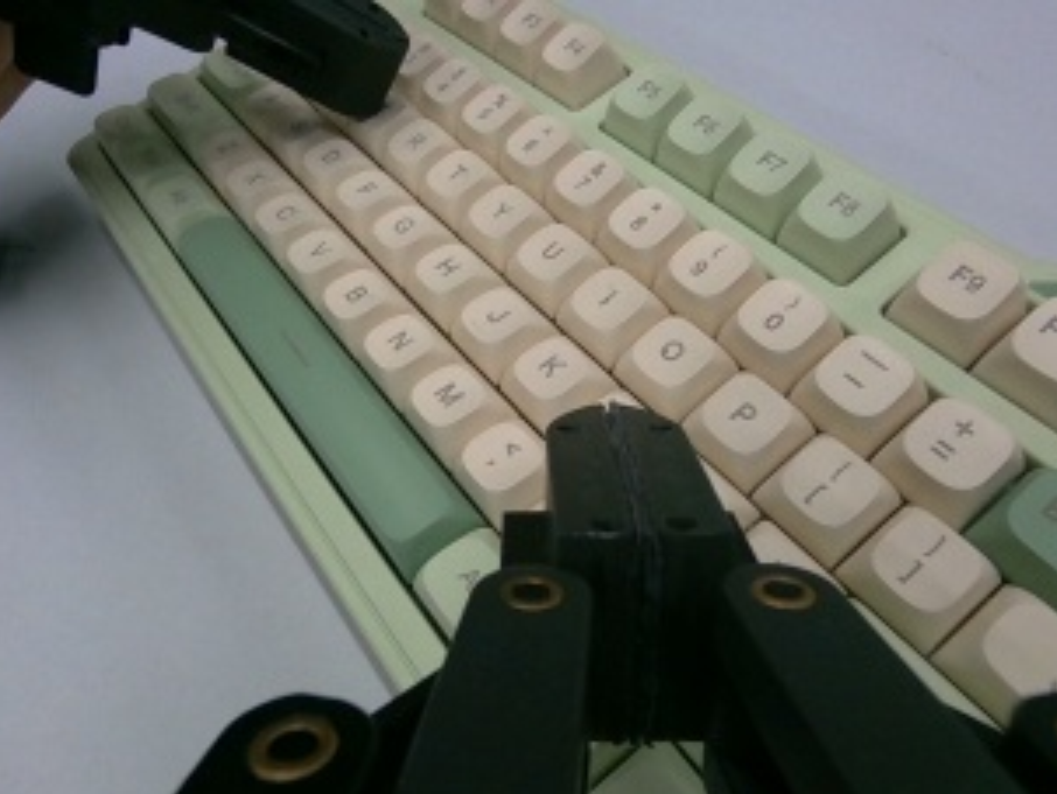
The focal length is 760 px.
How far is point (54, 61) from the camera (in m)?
0.18
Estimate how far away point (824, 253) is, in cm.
15.2
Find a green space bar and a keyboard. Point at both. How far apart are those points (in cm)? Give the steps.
Green space bar: at (414, 515), depth ≈ 14.0 cm
Keyboard: at (981, 421), depth ≈ 12.4 cm
Gap across the image ≈ 9.7 cm
Depth gap = 14.0 - 12.4 = 1.6 cm
Distance = √(gap across the image² + depth gap²) = √(9.7² + 1.6²) = 9.8 cm
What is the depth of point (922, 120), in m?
0.21
